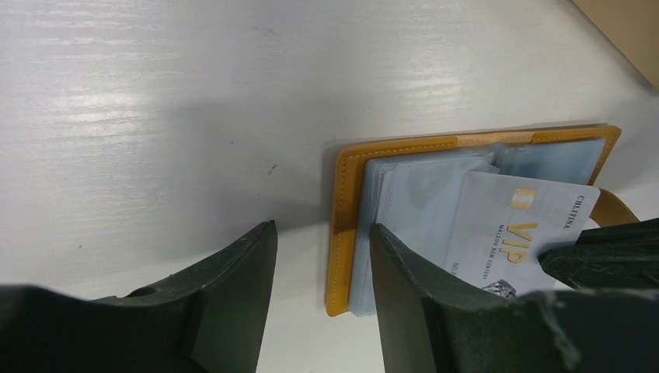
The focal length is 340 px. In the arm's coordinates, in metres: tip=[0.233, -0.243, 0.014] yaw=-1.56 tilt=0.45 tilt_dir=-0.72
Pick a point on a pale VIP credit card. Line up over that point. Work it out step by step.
Pale VIP credit card: at (522, 215)
Going straight down, the gripper lands at: (318, 217)
Gap right in the image ≈ 0.092 m
Gap up in the image ≈ -0.002 m
Image right, in the arm's axes = (cos(yaw), sin(yaw)) = (cos(-1.56), sin(-1.56)) = (0.011, -1.000)
Image up, in the arm's axes = (-sin(yaw), cos(yaw)) = (1.000, 0.011)
Move = gap right × image right + gap up × image up = 0.092 × (0.011, -1.000) + (-0.002) × (1.000, 0.011) = (-0.001, -0.092) m
Goal = tip + move = (0.233, -0.243) + (-0.001, -0.092) = (0.232, -0.335) m
Length of the move = √((-0.001)² + (-0.092)²) = 0.092 m
Lined up before the move (within 0.02 m)? 0.092 ≥ 0.02, so no
